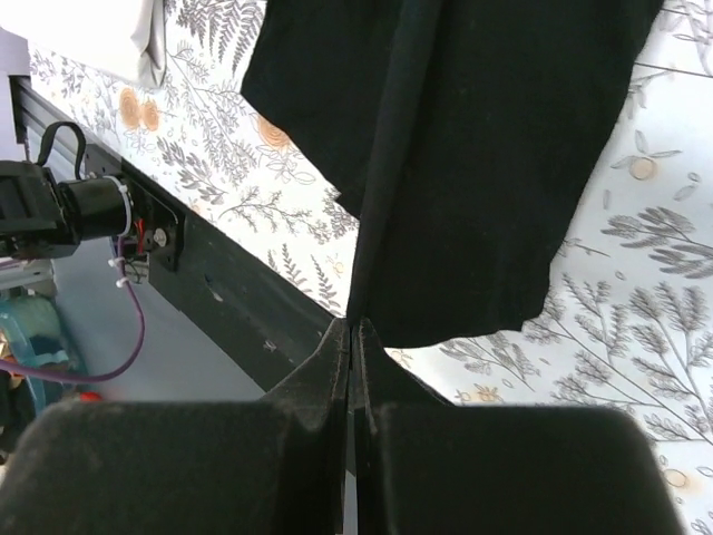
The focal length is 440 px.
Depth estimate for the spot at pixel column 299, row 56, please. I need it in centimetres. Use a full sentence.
The range from the camera to the spot at pixel column 299, row 56 is 28 centimetres.

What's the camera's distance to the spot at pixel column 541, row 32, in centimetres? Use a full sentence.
Looking through the camera, the spot at pixel column 541, row 32 is about 19 centimetres away.

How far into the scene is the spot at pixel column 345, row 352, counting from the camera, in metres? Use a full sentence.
Seen from the camera, the spot at pixel column 345, row 352 lies at a depth of 0.11 metres.

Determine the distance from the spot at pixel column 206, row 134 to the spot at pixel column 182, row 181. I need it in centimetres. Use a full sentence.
Measured in 3D, the distance from the spot at pixel column 206, row 134 to the spot at pixel column 182, row 181 is 6 centimetres.

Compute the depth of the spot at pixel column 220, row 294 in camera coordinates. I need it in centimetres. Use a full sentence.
From the viewpoint of this photo, the spot at pixel column 220, row 294 is 41 centimetres away.

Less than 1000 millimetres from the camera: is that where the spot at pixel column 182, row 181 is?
Yep.

